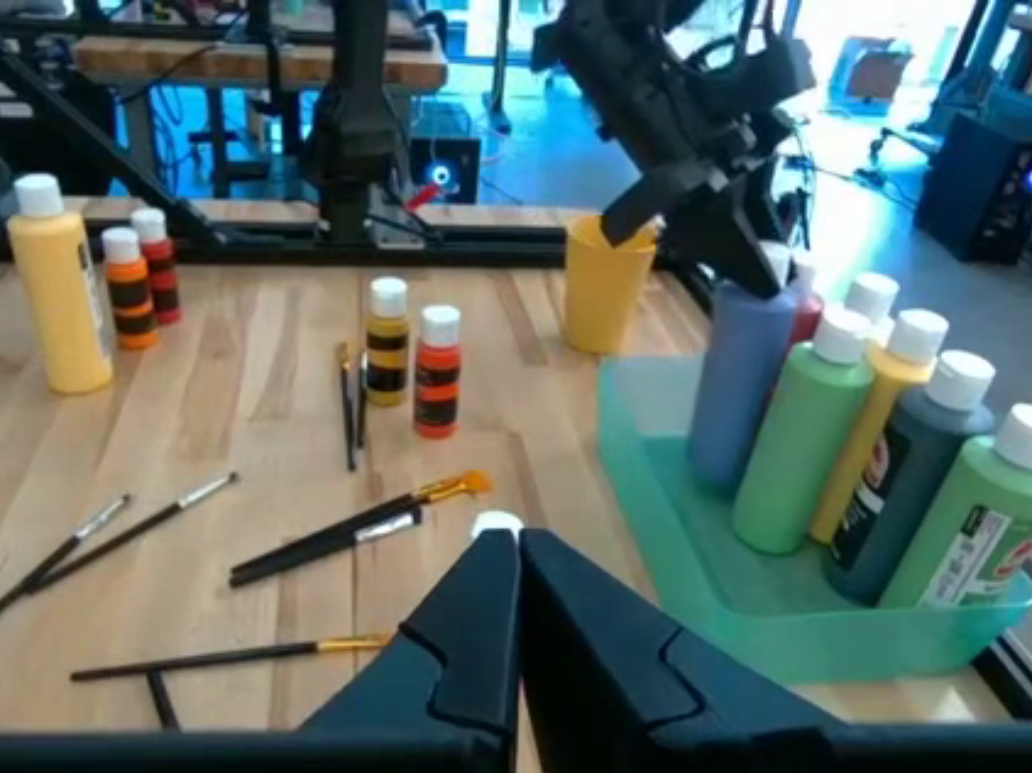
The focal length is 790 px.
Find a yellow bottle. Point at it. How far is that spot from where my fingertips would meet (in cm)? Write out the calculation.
Where the fingertips would meet: pixel (528, 568), depth ≈ 10.9 cm
Yellow bottle: pixel (903, 363), depth ≈ 44.7 cm
Ahead = object depth - fingertip depth = 44.7 - 10.9 = 33.8 cm
Right of the fingertips ≈ 24.7 cm
Down from the fingertips ≈ -5.8 cm
Total distance = √(ahead² + right² + down²) = √(33.8² + 24.7² + (-5.8)²) = 42.3 cm
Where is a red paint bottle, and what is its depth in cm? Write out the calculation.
Position in the image: (436, 407)
Edge pixels: (437, 306), (437, 436)
Size in pixels = 436 - 306 = 130 px
Real size ≈ 9.8 cm
Depth = focal length × real size / size in pixels = 790 × 9.8 / 130 = 59.6 cm
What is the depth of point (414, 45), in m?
1.69
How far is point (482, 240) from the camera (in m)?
0.88
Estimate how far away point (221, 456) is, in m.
0.56
